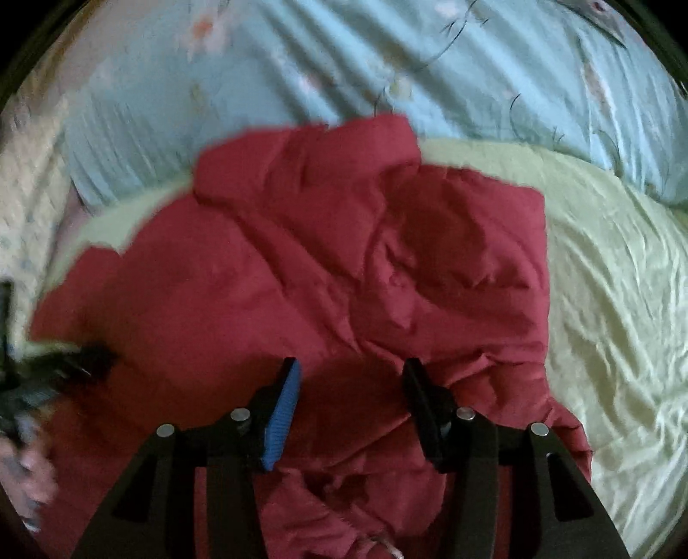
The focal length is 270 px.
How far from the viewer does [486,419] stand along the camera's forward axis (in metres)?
0.07

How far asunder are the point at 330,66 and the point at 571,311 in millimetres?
360

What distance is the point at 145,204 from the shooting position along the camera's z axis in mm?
396

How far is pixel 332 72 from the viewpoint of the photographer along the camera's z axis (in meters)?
0.24

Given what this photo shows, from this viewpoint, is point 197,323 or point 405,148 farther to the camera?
point 405,148

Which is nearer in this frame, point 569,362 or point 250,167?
point 569,362

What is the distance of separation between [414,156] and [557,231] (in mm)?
165

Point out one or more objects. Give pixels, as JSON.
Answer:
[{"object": "jacket", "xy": [344, 266]}]

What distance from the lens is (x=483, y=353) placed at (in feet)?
0.40

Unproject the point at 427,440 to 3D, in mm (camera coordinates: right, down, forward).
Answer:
(26, 48, 74)

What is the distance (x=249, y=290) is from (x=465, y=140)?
0.31m

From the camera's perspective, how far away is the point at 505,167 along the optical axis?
242mm

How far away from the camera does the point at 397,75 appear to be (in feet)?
0.77

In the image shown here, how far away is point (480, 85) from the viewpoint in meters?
0.22

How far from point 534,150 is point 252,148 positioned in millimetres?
358

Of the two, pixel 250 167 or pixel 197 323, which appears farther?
pixel 250 167

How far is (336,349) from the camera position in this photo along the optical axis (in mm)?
145

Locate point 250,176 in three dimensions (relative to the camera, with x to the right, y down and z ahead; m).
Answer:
(-0.106, -0.127, 0.251)
